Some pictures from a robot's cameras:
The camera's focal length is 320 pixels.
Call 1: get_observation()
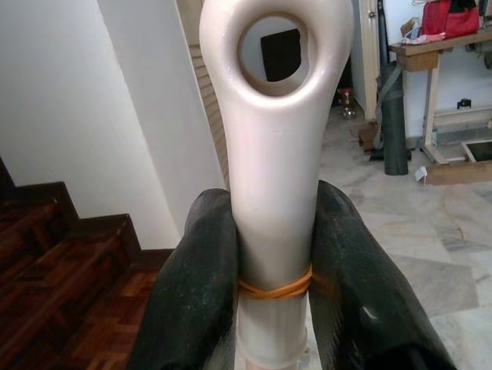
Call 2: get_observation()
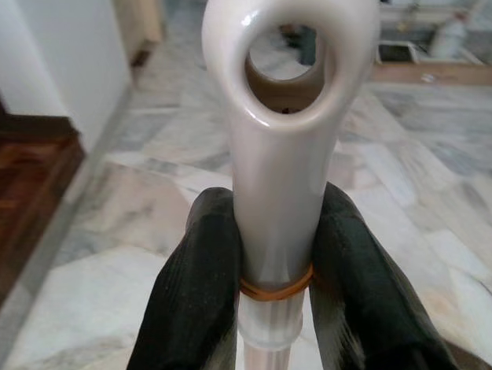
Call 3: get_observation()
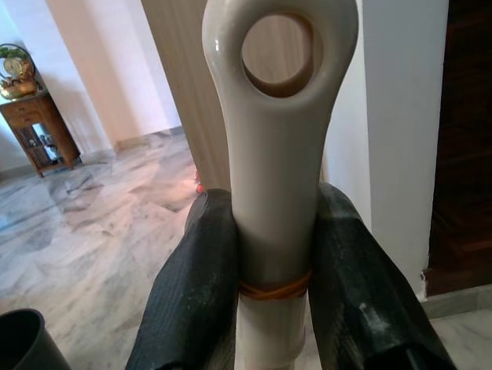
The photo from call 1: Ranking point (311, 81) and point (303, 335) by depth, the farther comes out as point (303, 335).
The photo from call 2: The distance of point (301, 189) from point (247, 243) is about 0.020 m.
